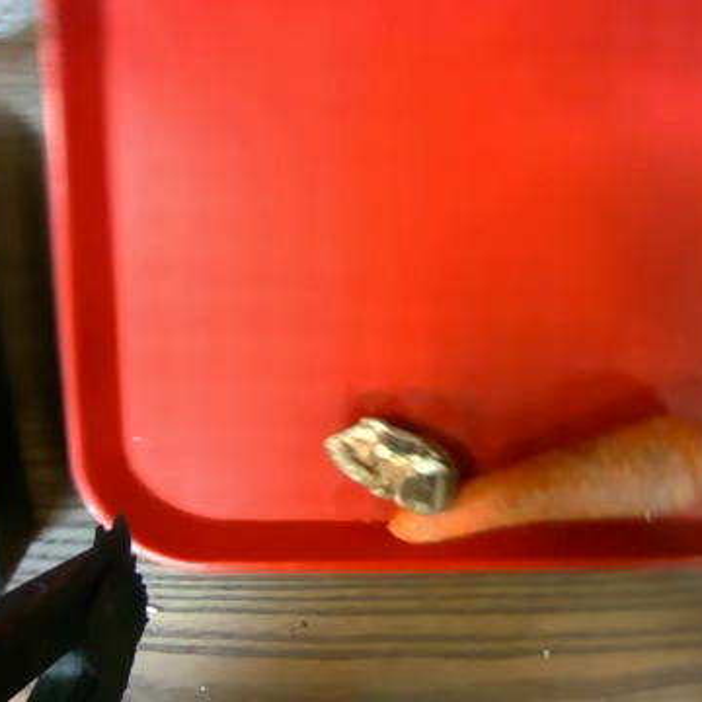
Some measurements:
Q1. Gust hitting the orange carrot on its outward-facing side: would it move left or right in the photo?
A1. Left

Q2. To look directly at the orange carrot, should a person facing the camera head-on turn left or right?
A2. Left

